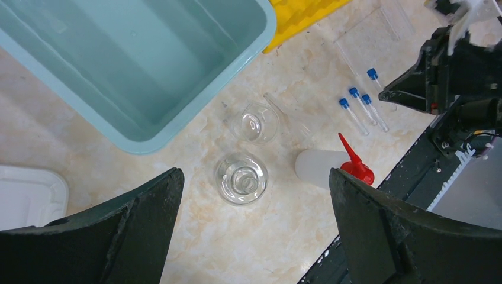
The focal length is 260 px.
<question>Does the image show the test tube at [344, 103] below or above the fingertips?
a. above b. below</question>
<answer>a</answer>
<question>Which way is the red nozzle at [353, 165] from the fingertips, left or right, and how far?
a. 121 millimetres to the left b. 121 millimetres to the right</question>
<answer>b</answer>
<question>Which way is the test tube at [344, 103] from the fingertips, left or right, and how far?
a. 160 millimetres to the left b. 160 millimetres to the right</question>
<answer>b</answer>
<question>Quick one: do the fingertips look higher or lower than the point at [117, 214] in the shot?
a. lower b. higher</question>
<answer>b</answer>
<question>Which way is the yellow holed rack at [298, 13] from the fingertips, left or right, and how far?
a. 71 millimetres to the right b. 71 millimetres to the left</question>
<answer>a</answer>
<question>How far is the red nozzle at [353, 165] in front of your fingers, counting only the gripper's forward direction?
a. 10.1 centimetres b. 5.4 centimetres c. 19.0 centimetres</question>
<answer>a</answer>
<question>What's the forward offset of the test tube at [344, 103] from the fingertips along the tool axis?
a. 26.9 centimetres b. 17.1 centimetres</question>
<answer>a</answer>
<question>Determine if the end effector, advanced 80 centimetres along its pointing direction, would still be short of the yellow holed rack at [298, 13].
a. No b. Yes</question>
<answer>a</answer>
